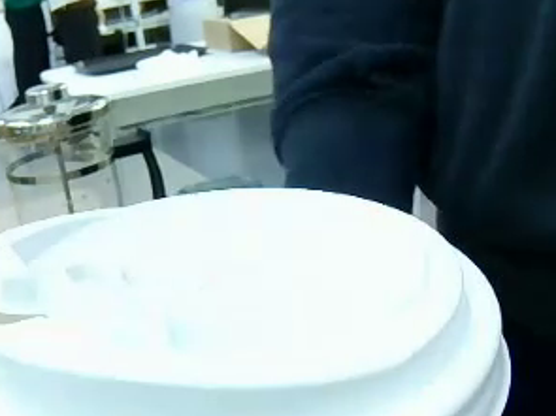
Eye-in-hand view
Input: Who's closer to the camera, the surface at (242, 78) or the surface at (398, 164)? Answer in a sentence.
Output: That's the surface at (398, 164).
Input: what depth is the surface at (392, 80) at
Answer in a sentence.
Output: The depth is 0.33 meters.
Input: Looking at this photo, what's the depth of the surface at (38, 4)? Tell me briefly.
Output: Depth: 4.31 meters.
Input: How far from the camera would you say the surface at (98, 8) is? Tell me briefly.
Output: Looks like 4.64 meters.
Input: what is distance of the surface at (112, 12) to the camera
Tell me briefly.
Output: Roughly 4.97 meters.
